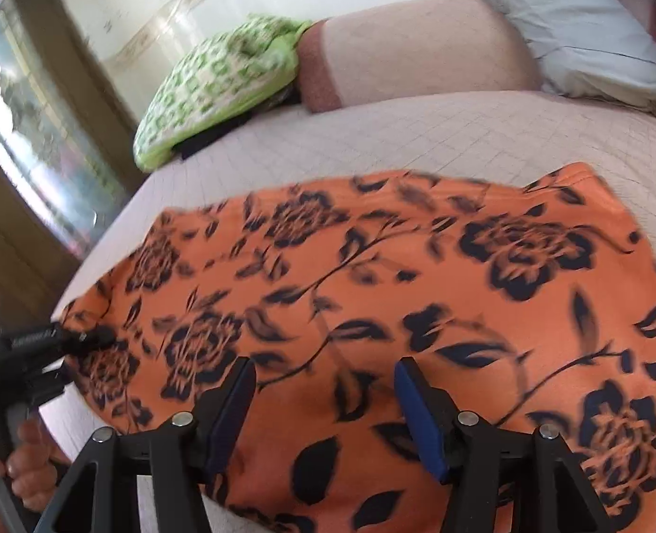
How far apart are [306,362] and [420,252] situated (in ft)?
0.30

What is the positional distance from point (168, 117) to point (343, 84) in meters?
0.41

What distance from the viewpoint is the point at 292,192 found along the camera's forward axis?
0.911 feet

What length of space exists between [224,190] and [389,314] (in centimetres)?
35.2

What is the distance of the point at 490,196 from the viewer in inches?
7.34

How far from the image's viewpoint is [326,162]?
1.178ft

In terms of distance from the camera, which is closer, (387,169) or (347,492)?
(347,492)

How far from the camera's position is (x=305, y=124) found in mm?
525

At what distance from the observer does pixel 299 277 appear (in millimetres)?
191

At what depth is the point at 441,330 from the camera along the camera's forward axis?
12.7 centimetres

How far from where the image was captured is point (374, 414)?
0.11 m

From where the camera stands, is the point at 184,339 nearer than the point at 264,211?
Yes

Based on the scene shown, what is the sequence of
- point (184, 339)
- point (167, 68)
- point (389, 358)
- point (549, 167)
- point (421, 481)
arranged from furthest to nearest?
point (167, 68) > point (549, 167) > point (184, 339) > point (389, 358) > point (421, 481)

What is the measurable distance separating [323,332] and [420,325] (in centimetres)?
5.1

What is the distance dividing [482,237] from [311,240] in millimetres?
121

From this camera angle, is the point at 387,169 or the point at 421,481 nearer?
the point at 421,481

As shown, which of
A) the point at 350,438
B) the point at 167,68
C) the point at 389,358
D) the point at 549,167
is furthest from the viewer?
the point at 167,68

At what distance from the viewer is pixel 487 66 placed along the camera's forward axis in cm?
40.4

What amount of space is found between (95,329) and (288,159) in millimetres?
340

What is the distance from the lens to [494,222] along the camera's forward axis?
0.17 m

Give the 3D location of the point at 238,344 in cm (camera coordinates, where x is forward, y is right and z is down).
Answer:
(16.4, -5.3, 4.6)

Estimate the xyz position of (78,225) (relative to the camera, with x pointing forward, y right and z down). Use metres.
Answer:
(0.775, -0.918, -0.168)

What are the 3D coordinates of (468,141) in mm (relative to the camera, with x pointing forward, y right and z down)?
(294, 167, -150)
